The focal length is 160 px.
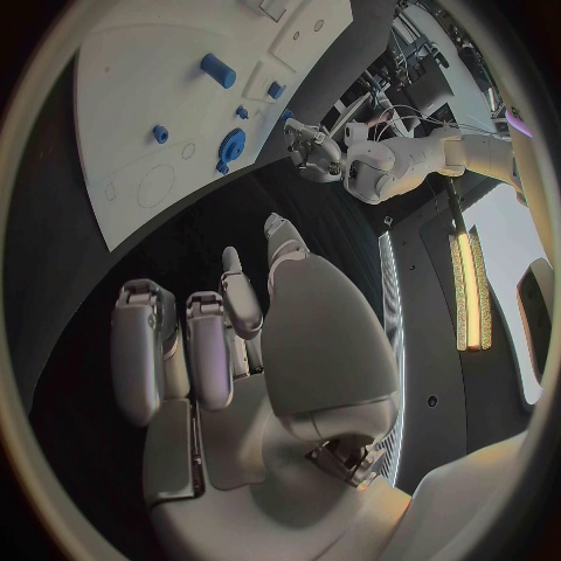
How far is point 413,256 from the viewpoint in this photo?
1.638 metres

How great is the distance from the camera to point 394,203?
2.232 m

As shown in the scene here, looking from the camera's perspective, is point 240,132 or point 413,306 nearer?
point 240,132

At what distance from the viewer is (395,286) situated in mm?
1621

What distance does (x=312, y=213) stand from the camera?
3.881 ft

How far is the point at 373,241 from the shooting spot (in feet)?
7.543

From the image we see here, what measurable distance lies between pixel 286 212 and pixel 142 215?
85.8 cm

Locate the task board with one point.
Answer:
[152, 106]

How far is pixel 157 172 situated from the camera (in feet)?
0.506

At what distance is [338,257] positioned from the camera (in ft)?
3.973

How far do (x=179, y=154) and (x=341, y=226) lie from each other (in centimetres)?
161.0

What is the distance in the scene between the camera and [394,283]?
1.669 m

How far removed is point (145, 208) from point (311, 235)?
993 millimetres

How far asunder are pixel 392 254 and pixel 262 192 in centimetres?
222.6

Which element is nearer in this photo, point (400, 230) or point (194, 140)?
point (194, 140)

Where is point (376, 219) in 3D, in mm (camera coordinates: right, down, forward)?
(1829, -883, 2435)

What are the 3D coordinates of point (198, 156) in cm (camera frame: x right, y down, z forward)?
(-12.4, -15.8, 20.4)
